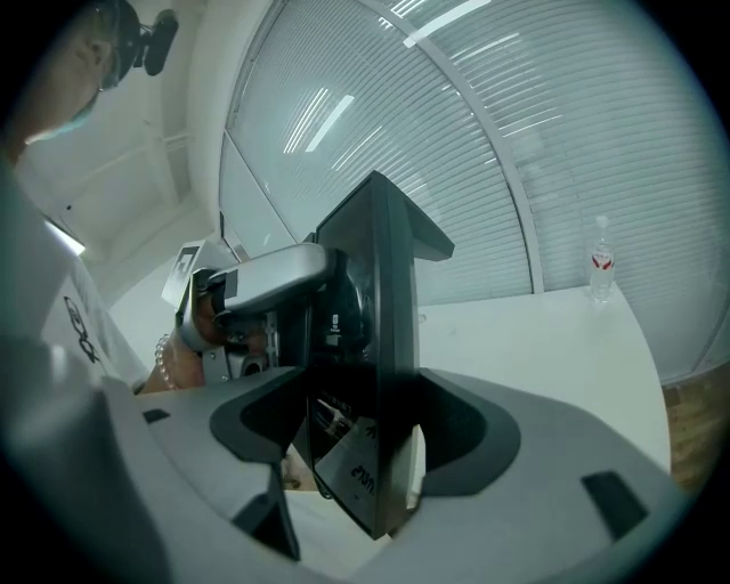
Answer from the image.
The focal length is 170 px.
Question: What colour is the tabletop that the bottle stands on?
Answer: White

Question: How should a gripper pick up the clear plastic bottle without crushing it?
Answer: Grip it gently around the middle and keep it upright, since thin plastic can buckle.

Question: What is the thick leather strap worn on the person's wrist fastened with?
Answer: It isn't a leather strap; the person is wearing a beaded bracelet.

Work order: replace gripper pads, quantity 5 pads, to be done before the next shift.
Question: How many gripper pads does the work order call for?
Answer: 5 pads

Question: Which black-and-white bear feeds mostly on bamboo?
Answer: The giant panda

Question: Which one's further back, point (382, 308) or point (416, 163)?
Answer: point (416, 163)

